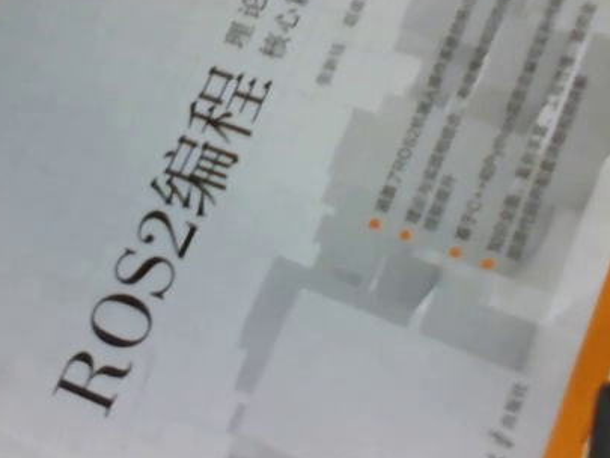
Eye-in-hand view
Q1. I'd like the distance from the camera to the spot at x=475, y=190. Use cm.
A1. I'd estimate 23.9 cm.

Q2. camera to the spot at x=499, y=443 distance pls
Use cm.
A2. Its depth is about 21.9 cm.

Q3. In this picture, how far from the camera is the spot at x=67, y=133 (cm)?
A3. Approximately 25.9 cm.

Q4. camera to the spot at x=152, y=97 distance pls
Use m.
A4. About 0.259 m.

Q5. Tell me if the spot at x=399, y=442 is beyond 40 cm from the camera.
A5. No

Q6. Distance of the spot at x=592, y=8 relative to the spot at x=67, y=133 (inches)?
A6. Roughly 5.9 in in a straight line.

